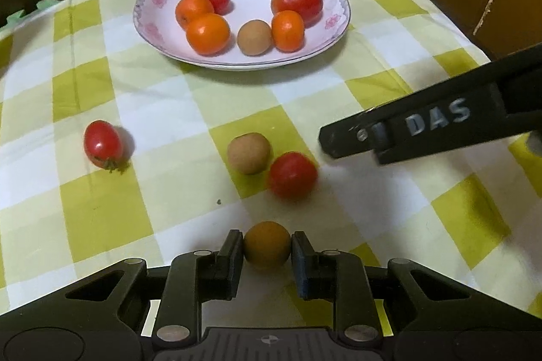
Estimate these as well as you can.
Keeping the red tomato at (292, 176) visible while masking the cherry tomato at (102, 142), from which side of the image should a card slide in: right or left? left
If this photo were flipped vertically, top to bottom, would the red tomato at (292, 176) be on the left or right side of the cherry tomato at (102, 142)? right
